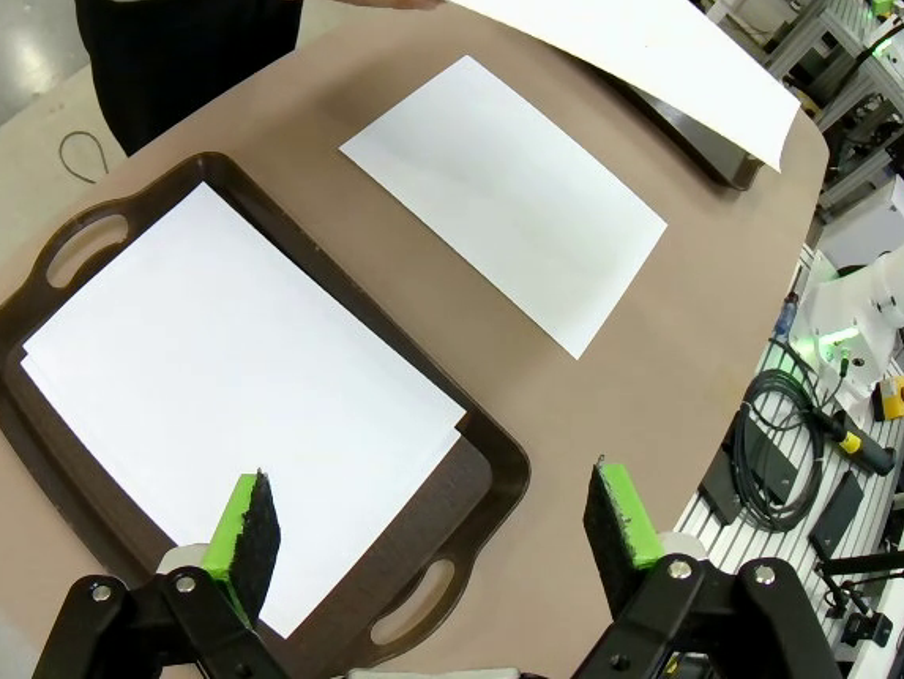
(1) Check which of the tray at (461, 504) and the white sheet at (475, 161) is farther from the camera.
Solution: the white sheet
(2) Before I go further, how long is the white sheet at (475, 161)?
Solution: roughly 29.4 cm
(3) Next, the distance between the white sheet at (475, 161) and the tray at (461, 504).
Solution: roughly 32.4 cm
